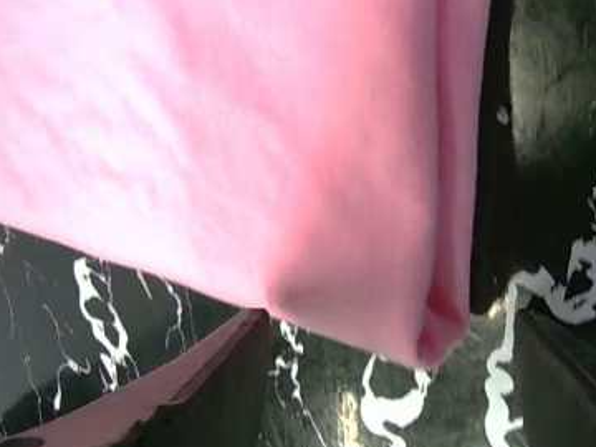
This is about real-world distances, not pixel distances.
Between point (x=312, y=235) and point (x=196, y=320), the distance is 90 mm.
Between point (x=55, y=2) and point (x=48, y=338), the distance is 159 mm.
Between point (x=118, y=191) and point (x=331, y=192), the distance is 75 mm.
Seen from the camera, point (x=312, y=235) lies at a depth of 147 mm.
